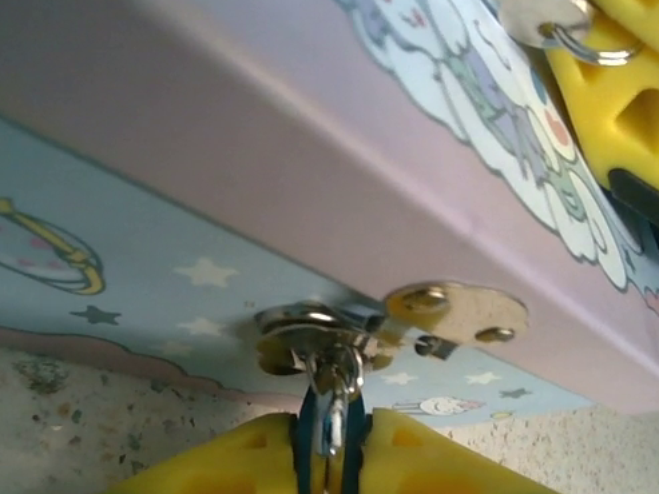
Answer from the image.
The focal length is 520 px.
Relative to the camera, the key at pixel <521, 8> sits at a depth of 8.2 cm.
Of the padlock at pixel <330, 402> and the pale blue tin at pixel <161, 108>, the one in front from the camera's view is the pale blue tin.
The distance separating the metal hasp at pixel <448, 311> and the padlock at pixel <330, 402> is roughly 2.1 cm.
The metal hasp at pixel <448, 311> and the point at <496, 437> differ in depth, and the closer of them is the metal hasp at pixel <448, 311>.
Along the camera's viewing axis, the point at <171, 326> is 7.4 cm out.
